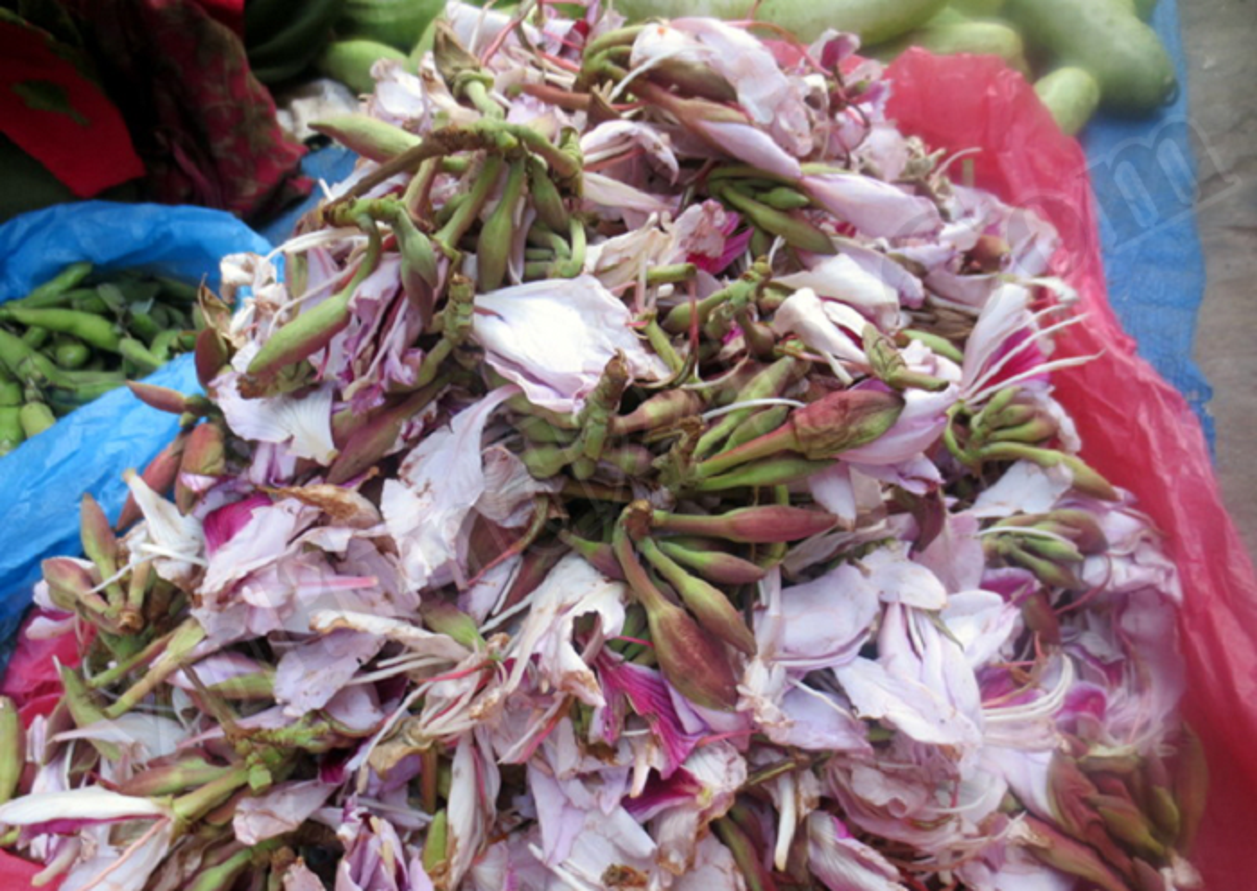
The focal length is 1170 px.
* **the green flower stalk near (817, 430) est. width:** 1.3 cm
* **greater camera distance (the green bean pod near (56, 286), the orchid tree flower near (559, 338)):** the green bean pod
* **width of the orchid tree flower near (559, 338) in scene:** 3.1 cm
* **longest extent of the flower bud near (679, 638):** 5.1 cm
